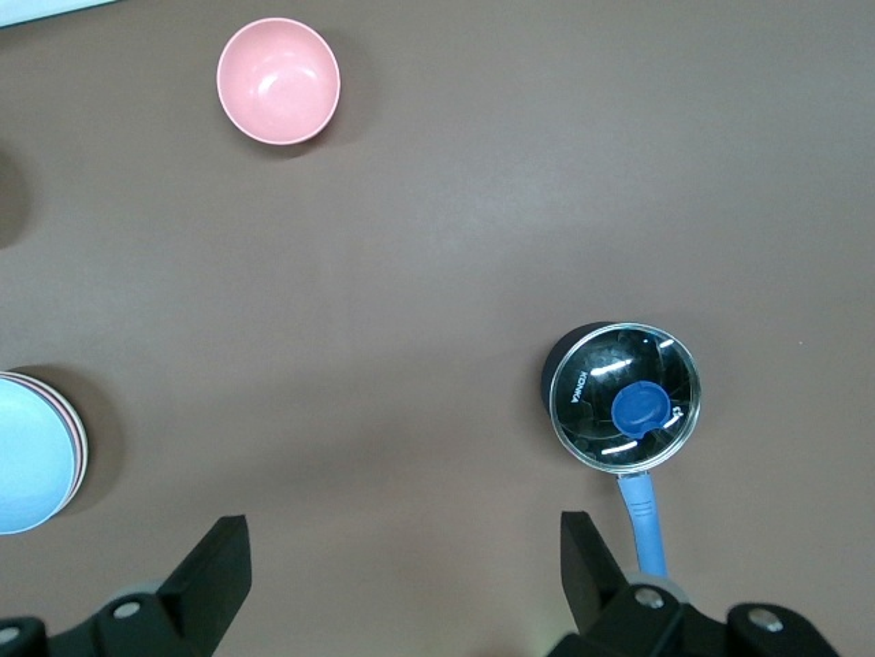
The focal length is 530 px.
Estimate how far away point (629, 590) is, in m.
0.108
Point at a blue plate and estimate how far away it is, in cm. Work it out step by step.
Position in the image: (37, 452)
Edge pixels: (38, 394), (38, 524)
Size in the image = 524 − 394 = 130 px
True size ≈ 15.5 cm
Depth = focal length × true size / size in the image = 530 × 15.5 / 130 = 63.2 cm
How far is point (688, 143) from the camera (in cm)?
64.1
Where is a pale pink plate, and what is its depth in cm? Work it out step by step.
Position in the image: (278, 75)
Edge pixels: (218, 81), (339, 81)
Size in the image = 339 − 218 = 121 px
True size ≈ 13.6 cm
Depth = focal length × true size / size in the image = 530 × 13.6 / 121 = 59.6 cm
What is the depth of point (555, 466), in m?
0.682
